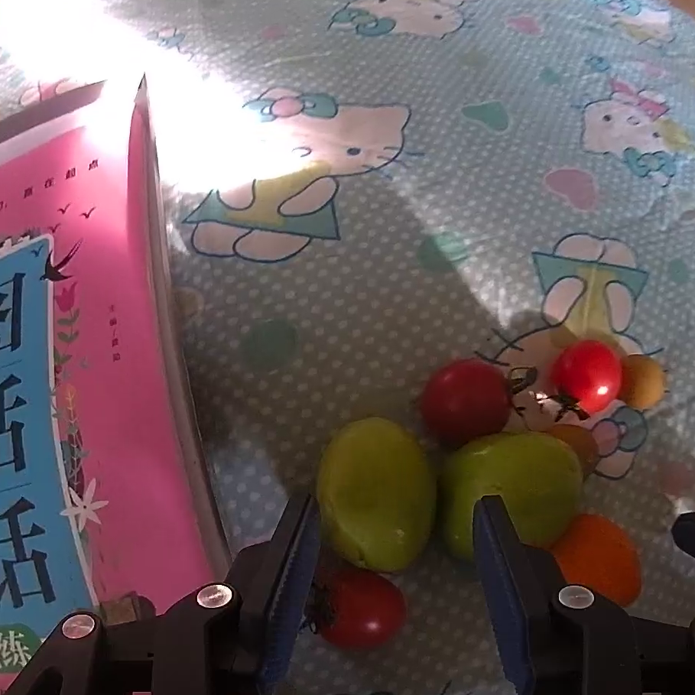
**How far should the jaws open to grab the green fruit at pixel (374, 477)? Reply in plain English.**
Measured across, the green fruit at pixel (374, 477) comes to 3.6 cm.

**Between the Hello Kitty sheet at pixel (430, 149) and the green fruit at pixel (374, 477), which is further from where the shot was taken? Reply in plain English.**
Comparing the Hello Kitty sheet at pixel (430, 149) and the green fruit at pixel (374, 477), the more distant object is the Hello Kitty sheet.

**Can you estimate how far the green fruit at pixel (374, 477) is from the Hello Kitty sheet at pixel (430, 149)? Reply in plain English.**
From the Hello Kitty sheet at pixel (430, 149) to the green fruit at pixel (374, 477) it is 16.5 cm.

